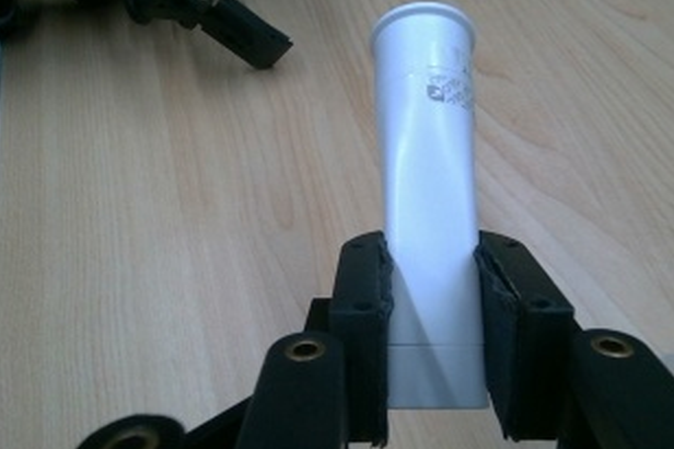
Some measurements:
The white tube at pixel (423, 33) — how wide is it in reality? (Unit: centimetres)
1.6 cm
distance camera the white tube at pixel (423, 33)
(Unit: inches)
3.6 in
